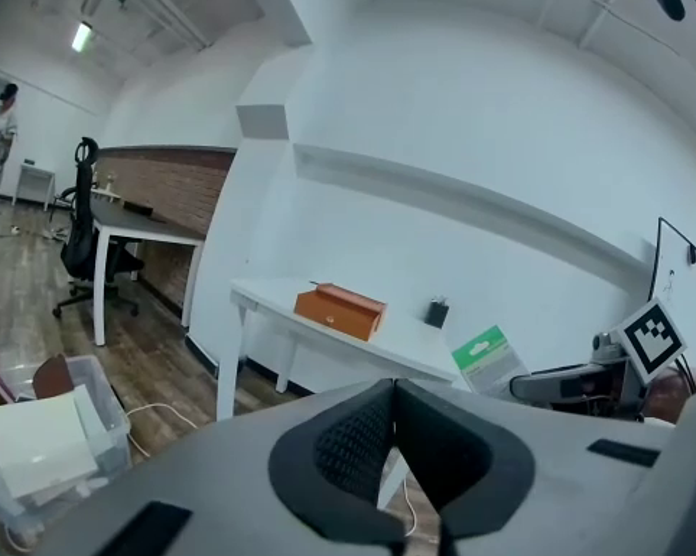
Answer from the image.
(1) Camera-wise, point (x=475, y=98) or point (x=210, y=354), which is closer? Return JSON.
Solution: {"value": "point (x=475, y=98)"}
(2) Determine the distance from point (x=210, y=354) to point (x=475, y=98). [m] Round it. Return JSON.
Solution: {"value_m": 2.3}
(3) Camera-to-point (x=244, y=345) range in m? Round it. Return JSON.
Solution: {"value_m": 1.5}
